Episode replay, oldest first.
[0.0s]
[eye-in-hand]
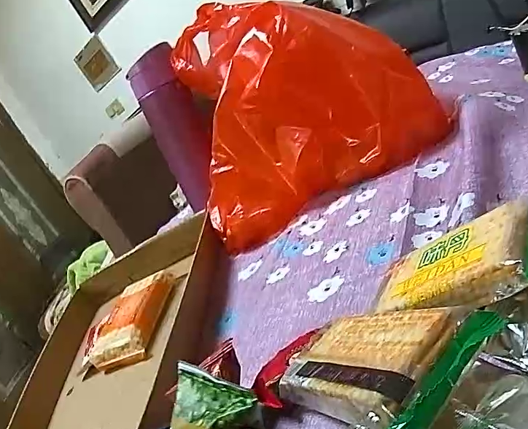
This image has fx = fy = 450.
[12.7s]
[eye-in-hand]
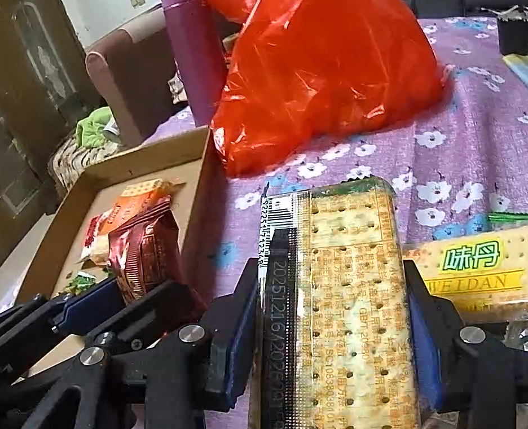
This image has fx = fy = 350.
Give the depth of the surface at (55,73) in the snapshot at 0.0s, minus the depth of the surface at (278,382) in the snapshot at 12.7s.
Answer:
2689 millimeters
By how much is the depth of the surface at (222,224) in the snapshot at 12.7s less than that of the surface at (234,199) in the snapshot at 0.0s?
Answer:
108 millimeters
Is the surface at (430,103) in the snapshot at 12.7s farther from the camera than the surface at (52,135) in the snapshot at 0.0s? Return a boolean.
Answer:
false
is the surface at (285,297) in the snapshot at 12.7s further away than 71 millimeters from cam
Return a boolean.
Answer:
true
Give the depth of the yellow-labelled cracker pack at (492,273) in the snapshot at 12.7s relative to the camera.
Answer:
about 138 millimeters
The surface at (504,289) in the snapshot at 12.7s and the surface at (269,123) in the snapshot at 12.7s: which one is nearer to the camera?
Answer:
the surface at (504,289) in the snapshot at 12.7s
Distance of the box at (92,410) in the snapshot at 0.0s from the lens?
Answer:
about 341 millimeters
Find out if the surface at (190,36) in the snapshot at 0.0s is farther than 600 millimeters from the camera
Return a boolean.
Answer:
false
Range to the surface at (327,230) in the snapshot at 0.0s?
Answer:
about 364 millimeters
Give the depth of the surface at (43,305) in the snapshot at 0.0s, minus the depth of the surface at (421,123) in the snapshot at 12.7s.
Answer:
2835 millimeters
